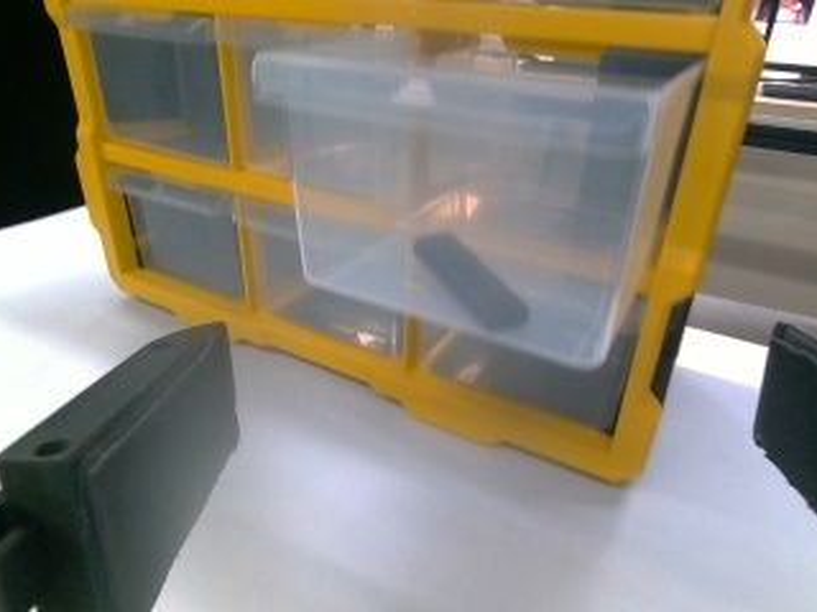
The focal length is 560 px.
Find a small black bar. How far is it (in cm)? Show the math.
Pixel: (471, 279)
Opposite edges: (421, 234), (515, 328)
Apparent size = √((515 - 421)² + (328 - 234)²) = 133 px
Real size ≈ 4.3 cm
Depth = focal length · real size / apparent size = 560 · 4.3 / 133 = 18.1 cm
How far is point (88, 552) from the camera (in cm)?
5.9
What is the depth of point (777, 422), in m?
0.086
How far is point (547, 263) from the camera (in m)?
0.166
